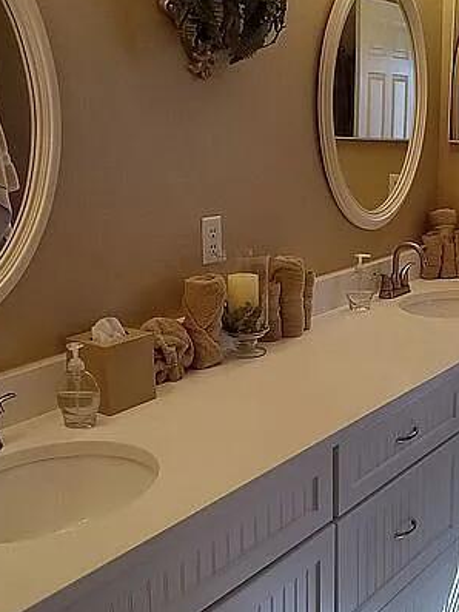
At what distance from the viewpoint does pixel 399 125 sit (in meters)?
2.83

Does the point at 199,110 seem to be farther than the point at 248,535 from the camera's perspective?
Yes

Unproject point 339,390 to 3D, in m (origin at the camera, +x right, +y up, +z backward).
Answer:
(0.23, -0.18, -1.87)

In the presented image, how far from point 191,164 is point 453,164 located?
131 centimetres

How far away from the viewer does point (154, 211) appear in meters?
2.01

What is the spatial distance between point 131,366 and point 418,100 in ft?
5.25

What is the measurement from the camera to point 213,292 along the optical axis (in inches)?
79.7

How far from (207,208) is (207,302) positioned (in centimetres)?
26

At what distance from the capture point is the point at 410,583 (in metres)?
2.01

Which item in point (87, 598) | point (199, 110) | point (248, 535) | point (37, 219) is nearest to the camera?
point (87, 598)

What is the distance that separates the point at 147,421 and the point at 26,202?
478mm

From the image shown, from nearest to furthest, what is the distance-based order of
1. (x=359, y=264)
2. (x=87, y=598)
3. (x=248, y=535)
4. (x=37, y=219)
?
1. (x=87, y=598)
2. (x=248, y=535)
3. (x=37, y=219)
4. (x=359, y=264)

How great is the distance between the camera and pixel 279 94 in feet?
7.64

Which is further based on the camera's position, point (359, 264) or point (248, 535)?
point (359, 264)

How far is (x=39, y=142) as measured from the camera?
173cm

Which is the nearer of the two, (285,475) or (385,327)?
(285,475)

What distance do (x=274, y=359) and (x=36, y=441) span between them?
67 cm

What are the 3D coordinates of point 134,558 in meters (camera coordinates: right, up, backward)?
(-0.13, -0.36, -1.25)

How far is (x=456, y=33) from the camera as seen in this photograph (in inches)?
117

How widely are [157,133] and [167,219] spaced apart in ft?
0.64

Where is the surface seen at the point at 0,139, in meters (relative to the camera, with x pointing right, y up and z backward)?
(-0.42, 0.31, -1.67)

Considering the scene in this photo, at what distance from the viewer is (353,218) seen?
2651 mm

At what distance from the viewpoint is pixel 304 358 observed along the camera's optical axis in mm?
2116
